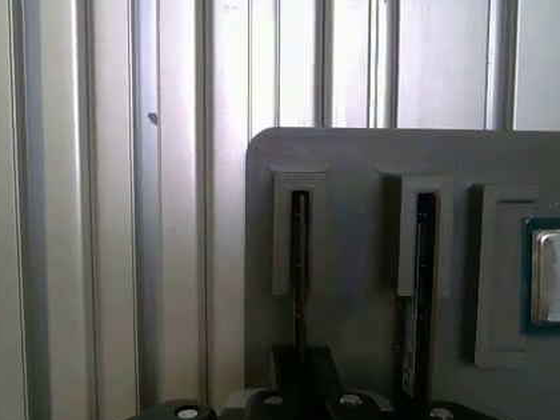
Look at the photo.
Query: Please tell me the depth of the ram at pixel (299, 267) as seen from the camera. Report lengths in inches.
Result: 6.6
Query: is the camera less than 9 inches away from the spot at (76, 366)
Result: Yep.
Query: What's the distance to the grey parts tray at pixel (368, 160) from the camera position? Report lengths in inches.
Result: 6.6
